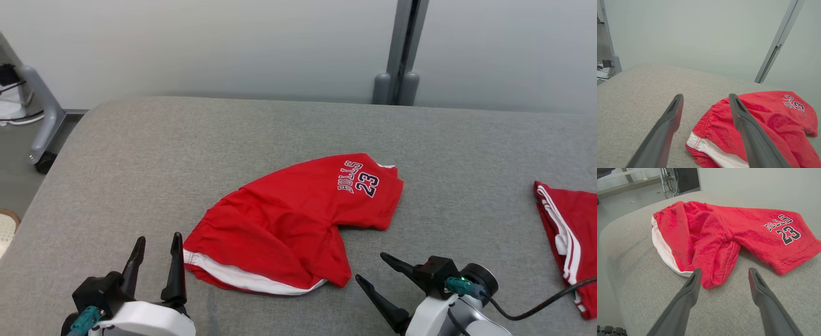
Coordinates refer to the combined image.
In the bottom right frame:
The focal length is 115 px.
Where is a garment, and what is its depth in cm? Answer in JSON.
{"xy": [737, 229], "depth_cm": 18.7}
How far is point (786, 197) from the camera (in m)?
0.572
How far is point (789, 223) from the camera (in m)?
0.210
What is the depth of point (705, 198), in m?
0.505
